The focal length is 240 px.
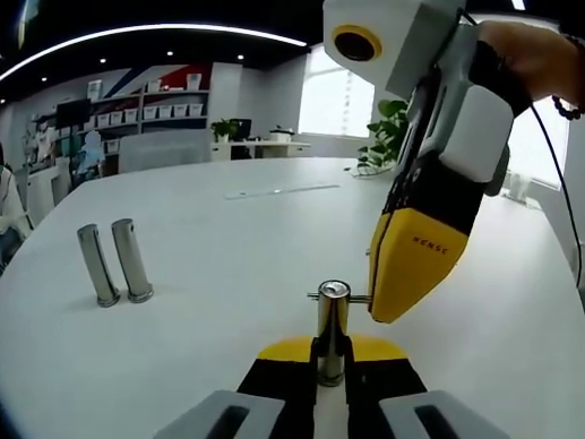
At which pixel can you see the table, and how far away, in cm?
(211,263), 22.9 cm

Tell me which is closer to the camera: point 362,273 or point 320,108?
point 362,273

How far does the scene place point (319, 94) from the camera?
377.7 cm

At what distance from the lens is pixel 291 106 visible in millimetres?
4504

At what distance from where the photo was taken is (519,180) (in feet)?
3.12

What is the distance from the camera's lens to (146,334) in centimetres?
13.2

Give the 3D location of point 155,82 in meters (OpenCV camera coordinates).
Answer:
(-3.011, -2.894, 3.855)

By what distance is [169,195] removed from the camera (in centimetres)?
46.7

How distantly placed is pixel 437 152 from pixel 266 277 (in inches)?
7.00

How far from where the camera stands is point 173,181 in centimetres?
60.0

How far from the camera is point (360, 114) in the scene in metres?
3.11

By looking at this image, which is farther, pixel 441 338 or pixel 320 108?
pixel 320 108

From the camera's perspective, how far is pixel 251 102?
5.22 meters

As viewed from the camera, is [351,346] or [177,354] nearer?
[351,346]

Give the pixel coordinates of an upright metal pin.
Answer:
(334,301)

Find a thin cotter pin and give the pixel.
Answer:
[359,297]

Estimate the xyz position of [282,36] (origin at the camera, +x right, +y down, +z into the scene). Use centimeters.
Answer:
(-30.9, -315.2, 326.3)

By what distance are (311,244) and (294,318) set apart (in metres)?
0.12

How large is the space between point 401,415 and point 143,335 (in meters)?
0.16

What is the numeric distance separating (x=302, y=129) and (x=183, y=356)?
4560mm
